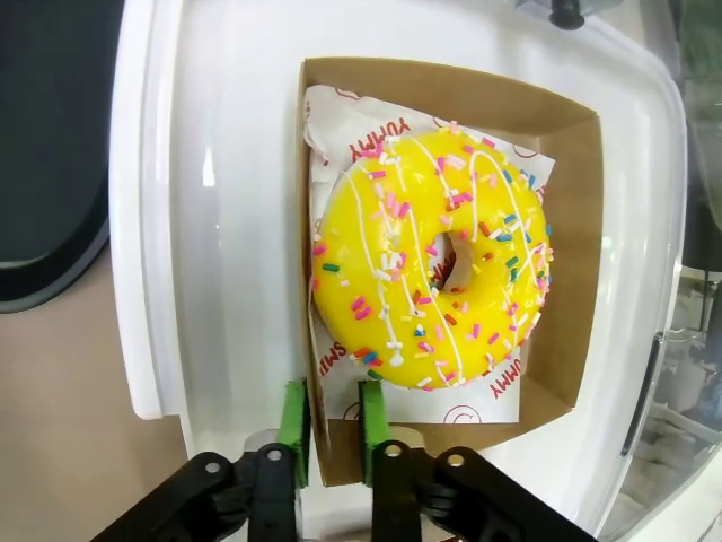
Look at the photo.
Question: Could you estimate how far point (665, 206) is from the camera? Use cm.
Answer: 21.4 cm

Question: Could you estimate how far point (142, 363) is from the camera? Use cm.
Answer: 11.3 cm

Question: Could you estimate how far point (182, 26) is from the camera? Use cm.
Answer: 11.2 cm

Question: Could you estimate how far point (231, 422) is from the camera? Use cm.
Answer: 15.0 cm

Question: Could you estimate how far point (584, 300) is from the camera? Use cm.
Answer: 16.6 cm

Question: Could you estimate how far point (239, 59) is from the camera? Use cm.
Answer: 12.2 cm

